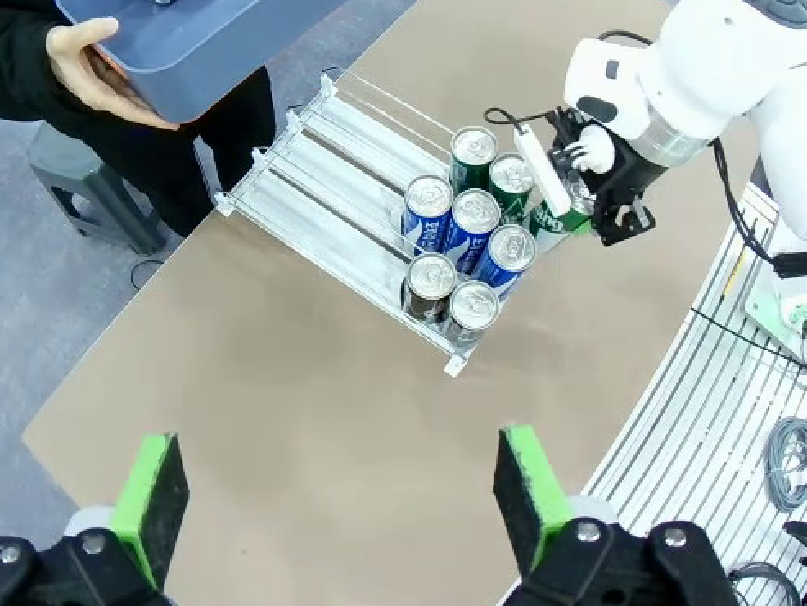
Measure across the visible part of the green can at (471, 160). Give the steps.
True span ≈ 4.5 cm
Edge pixels: (452, 160), (493, 160)
Span in pixels = 493 − 452 = 41 px
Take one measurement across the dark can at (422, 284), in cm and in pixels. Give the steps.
True span ≈ 4.9 cm
Edge pixels: (405, 280), (451, 293)
Span in pixels = √((451 − 405)² + (293 − 280)²) = 48 px
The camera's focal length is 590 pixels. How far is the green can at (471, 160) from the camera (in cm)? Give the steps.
Depth = focal length × true span / span in pixels = 590 × 4.5 / 41 = 64.8 cm
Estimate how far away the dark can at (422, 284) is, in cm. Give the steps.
Depth = focal length × true span / span in pixels = 590 × 4.9 / 48 = 60.2 cm
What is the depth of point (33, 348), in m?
1.637
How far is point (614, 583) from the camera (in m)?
0.083
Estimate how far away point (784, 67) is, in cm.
29.2
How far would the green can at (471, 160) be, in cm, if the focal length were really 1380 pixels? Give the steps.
Depth = focal length × true span / span in pixels = 1380 × 4.5 / 41 = 151.5 cm
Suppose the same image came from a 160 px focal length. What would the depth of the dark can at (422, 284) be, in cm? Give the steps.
Depth = focal length × true span / span in pixels = 160 × 4.9 / 48 = 16.3 cm
